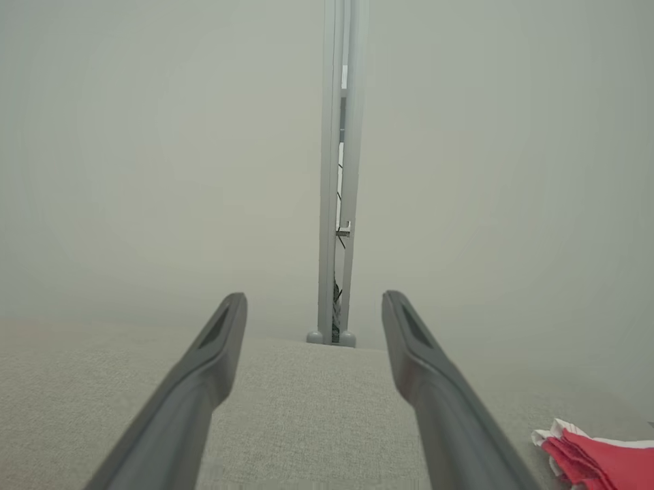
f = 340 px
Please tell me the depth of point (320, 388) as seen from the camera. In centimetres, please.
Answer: 38.0 cm
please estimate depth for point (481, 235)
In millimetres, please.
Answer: 694 mm
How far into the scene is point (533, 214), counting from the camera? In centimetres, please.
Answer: 67.2 cm
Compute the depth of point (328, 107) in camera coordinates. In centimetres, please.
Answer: 66.4 cm
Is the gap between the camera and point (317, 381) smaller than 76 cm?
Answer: yes
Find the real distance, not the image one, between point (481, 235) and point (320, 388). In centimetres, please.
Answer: 48.3 cm
